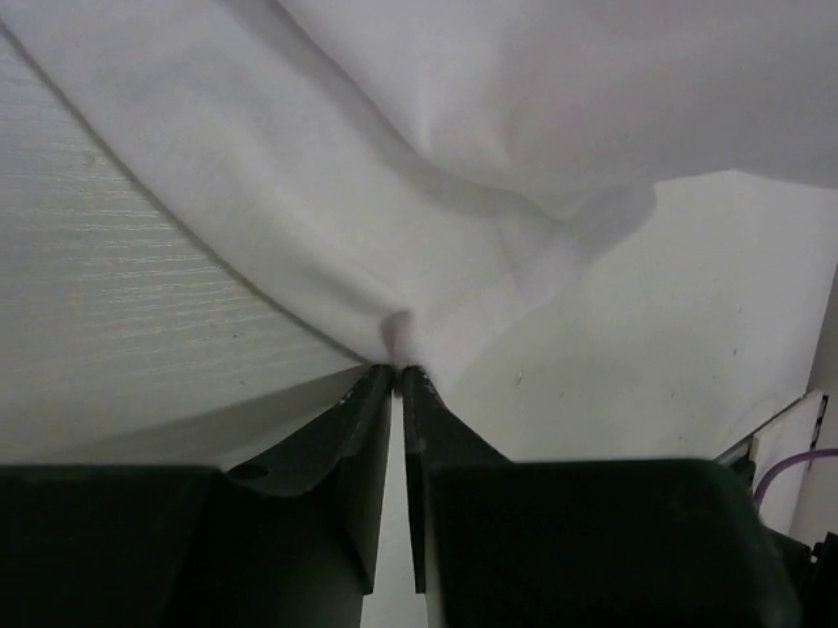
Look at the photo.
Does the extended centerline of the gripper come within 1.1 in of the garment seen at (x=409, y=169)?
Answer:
No.
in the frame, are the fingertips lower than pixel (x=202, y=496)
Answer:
No.
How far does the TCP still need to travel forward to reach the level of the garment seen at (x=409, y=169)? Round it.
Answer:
Roughly 4 cm.
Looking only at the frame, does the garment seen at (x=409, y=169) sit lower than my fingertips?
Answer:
No.
